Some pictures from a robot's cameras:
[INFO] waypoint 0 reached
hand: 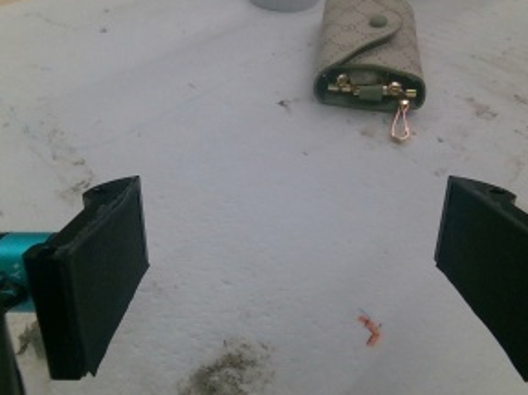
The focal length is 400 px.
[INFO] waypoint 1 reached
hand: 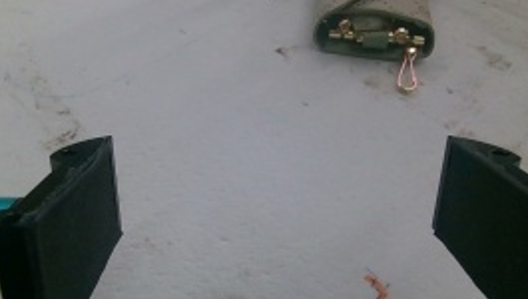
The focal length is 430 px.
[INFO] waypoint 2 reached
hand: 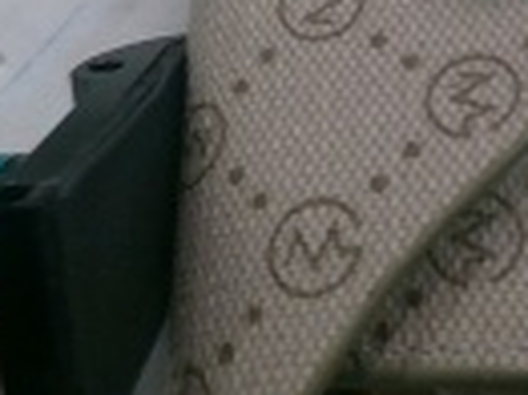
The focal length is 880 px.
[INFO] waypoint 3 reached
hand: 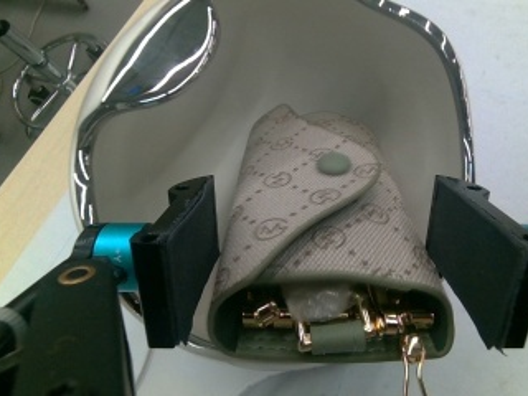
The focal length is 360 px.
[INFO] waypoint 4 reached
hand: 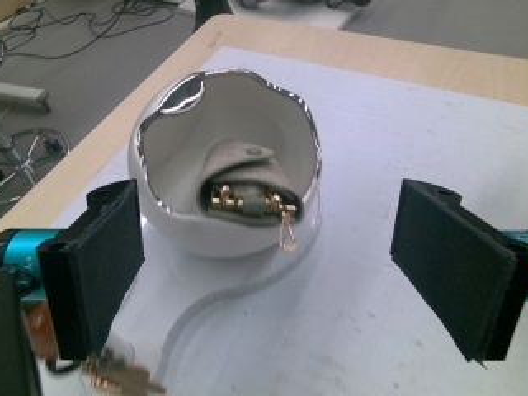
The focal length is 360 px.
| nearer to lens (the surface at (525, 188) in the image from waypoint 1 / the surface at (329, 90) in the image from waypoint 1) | the surface at (525, 188) in the image from waypoint 1 |
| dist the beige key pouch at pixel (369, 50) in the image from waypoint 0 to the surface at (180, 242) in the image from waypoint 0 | 150 millimeters |
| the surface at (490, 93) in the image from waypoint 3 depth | 192 millimeters |
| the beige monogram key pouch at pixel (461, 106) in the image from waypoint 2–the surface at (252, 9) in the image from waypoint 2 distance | 25 millimeters |
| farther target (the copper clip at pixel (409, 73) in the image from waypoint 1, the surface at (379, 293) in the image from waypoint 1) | the copper clip at pixel (409, 73) in the image from waypoint 1 |
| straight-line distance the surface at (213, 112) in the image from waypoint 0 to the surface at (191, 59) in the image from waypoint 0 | 62 millimeters |
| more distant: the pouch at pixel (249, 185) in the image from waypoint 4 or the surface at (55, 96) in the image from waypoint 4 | the surface at (55, 96) in the image from waypoint 4 |
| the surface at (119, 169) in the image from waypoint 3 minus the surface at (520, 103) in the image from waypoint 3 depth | -69 millimeters |
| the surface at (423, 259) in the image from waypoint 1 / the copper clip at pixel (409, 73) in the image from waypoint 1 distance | 111 millimeters |
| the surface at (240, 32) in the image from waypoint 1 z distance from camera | 249 millimeters |
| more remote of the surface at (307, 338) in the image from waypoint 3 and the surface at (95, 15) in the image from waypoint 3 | the surface at (95, 15) in the image from waypoint 3 |
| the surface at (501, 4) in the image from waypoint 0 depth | 342 millimeters |
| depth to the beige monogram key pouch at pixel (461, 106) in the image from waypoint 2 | 74 millimeters |
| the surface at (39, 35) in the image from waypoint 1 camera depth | 238 millimeters |
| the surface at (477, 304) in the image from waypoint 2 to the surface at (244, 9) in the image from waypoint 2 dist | 37 millimeters |
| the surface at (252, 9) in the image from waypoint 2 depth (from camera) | 87 millimeters |
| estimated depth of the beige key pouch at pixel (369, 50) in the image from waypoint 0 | 223 millimeters |
